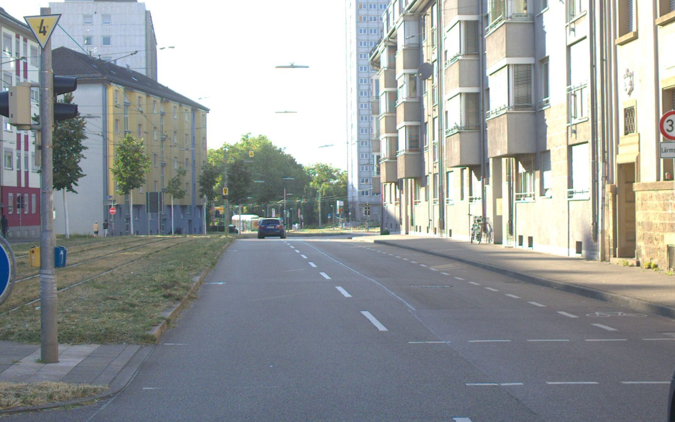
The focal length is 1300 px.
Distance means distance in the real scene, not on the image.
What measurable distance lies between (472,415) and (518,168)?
35169 millimetres

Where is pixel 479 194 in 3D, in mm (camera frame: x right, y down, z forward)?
(5745, -667, 52593)

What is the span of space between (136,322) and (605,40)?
1917 cm

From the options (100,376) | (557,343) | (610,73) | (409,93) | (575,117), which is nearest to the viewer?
(100,376)

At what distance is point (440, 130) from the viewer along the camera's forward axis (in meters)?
64.5

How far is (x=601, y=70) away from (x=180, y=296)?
625 inches

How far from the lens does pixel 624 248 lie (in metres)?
31.1

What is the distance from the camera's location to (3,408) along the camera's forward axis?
9723mm

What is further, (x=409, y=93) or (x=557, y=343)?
(x=409, y=93)

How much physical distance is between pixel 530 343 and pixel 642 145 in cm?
1543

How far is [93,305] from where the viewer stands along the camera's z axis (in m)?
19.7

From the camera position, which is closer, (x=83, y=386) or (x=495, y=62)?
(x=83, y=386)

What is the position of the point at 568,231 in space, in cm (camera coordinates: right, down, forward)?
(655, 58, 3666)

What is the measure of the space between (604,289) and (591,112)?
11583 mm

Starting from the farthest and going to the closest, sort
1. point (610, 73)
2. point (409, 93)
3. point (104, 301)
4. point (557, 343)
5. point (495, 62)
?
point (409, 93)
point (495, 62)
point (610, 73)
point (104, 301)
point (557, 343)

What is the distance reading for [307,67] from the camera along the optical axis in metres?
59.6

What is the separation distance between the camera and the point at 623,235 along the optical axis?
31.1 m

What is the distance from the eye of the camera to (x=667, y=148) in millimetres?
24883

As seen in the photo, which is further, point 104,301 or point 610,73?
point 610,73

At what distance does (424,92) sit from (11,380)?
5734 centimetres

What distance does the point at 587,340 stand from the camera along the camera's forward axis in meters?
15.5

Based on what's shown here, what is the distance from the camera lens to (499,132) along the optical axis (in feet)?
140

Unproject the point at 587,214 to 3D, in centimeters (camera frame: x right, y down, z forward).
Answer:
(667, 9, 3467)
